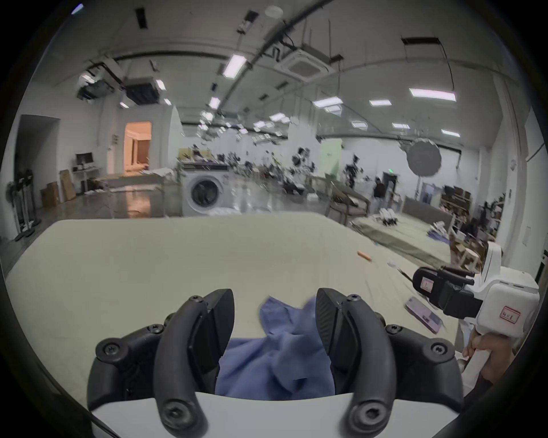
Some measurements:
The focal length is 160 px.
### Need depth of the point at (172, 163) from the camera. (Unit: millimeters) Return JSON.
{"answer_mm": 5769}

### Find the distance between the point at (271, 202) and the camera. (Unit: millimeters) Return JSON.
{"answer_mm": 3902}

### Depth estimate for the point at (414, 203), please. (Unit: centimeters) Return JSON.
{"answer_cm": 244.8}

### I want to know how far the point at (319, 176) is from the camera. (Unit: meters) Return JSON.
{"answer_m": 5.306}

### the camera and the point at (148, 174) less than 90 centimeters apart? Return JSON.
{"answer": false}

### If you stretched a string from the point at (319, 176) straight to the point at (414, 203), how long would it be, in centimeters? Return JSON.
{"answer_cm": 334.9}

